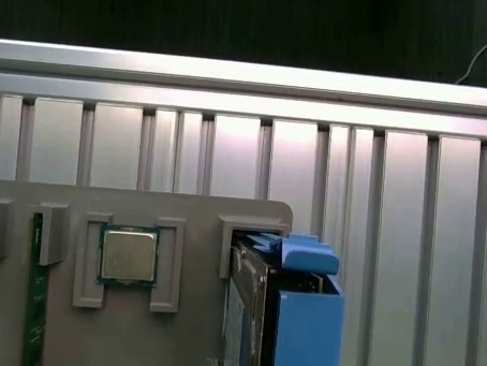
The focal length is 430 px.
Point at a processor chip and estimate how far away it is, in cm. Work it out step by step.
Pixel: (128, 247)
Opposite edges: (127, 283), (130, 227)
Apparent size = √((130 - 127)² + (283 - 227)²) = 56 px
True size ≈ 3.4 cm
Distance = focal length · true size / apparent size = 430 · 3.4 / 56 = 26.1 cm
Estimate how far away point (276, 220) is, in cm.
28.1
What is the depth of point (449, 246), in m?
0.298
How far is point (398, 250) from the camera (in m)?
0.294
